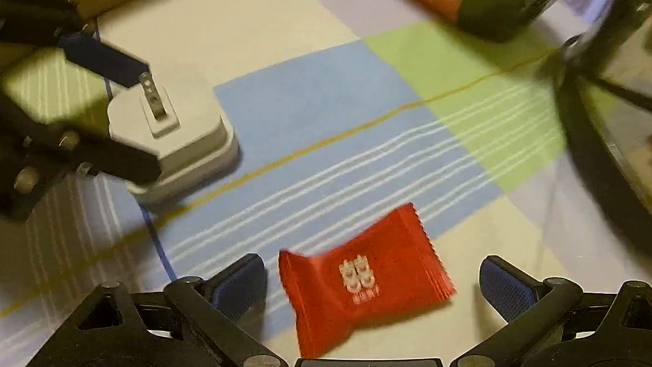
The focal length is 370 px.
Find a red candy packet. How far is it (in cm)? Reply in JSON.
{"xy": [387, 273], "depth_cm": 14.5}
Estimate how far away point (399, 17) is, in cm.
27.0
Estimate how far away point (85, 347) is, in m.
0.05
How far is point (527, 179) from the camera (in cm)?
20.6
